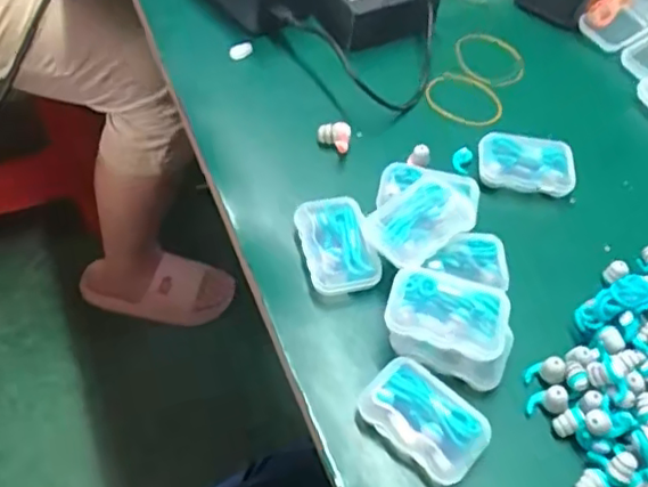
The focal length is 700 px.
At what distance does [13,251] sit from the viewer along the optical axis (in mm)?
1203

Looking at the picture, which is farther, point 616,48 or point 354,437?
point 616,48

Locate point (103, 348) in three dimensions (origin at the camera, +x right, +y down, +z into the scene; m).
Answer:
(-0.347, 0.165, 1.113)

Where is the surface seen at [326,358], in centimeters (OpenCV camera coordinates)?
(0.1, 5.5, 33.8)

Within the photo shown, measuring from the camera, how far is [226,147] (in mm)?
412

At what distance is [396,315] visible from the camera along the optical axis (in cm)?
32.0

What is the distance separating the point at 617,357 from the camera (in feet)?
1.075

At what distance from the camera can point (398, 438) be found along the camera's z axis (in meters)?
0.310

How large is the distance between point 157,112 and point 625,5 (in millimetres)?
532

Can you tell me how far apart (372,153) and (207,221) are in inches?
24.22

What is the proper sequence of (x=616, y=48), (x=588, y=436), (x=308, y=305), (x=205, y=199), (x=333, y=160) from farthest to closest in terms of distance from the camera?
(x=205, y=199) → (x=616, y=48) → (x=333, y=160) → (x=308, y=305) → (x=588, y=436)

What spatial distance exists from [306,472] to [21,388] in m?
0.696

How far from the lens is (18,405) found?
1.042m

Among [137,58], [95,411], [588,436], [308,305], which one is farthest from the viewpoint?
[95,411]

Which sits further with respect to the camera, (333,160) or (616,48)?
(616,48)

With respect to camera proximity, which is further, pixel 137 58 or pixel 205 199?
pixel 205 199

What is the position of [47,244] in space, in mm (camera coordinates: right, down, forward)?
(-480, 2, 1224)

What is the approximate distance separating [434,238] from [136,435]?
83.5 centimetres

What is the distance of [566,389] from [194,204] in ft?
2.361

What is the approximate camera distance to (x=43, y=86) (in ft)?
2.717

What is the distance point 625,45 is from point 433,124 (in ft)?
0.509

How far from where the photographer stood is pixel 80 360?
1.097 meters

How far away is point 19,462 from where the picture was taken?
1.028 m
